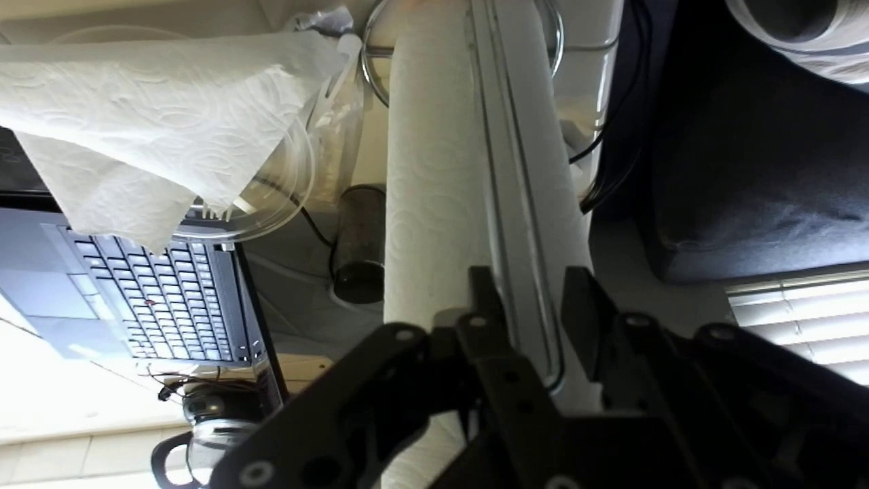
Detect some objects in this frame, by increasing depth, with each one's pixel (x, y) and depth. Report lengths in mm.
white paper towel sheet: [124, 136]; 298 mm
metal paper towel holder: [367, 53]; 308 mm
clear plastic bag: [335, 136]; 356 mm
dark cylindrical cup: [358, 259]; 381 mm
clear plastic container: [285, 182]; 393 mm
laptop: [94, 297]; 502 mm
black leather couch: [756, 162]; 682 mm
white window blind: [824, 320]; 892 mm

